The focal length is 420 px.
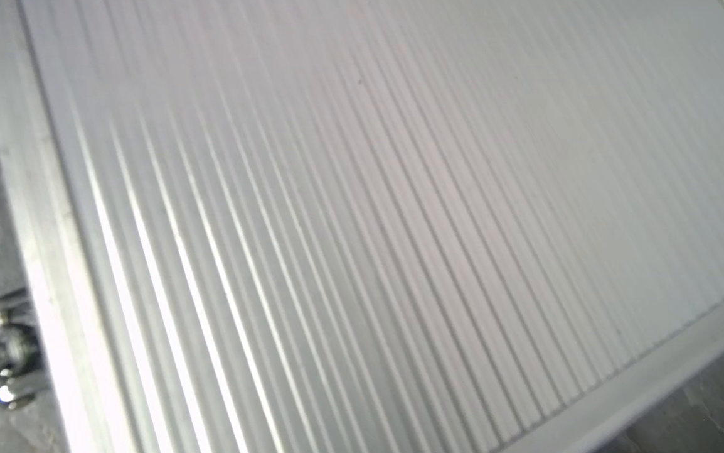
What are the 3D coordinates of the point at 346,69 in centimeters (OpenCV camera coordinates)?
(-0.4, -2.9, 8.4)

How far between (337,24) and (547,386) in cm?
7.4

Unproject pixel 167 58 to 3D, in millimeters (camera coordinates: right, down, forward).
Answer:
(-35, -28, 72)

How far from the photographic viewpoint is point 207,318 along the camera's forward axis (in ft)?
0.202

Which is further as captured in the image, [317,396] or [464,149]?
[464,149]

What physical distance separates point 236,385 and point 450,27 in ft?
0.266

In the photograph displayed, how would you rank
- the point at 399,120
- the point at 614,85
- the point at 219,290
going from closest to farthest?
the point at 219,290, the point at 399,120, the point at 614,85

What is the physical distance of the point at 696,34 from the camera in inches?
4.90

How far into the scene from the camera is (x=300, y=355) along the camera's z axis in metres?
0.065

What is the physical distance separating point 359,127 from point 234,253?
0.033 metres

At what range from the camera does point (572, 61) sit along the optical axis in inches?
4.17

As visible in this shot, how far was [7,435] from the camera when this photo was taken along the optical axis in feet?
0.304

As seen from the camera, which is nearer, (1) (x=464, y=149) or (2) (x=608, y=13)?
(1) (x=464, y=149)

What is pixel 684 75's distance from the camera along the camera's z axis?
0.118 meters

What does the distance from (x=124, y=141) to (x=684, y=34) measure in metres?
0.140

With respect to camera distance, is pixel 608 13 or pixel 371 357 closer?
pixel 371 357

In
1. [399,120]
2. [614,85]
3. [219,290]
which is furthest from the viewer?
[614,85]

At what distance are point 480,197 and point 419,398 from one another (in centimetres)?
3.7

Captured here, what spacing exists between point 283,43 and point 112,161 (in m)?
0.038

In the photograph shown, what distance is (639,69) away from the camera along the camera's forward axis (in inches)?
4.46

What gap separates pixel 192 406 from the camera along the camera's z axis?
5.8 cm

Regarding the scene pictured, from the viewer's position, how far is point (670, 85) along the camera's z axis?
0.378 feet

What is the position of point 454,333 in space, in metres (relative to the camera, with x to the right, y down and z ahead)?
(0.015, 0.017, 0.074)
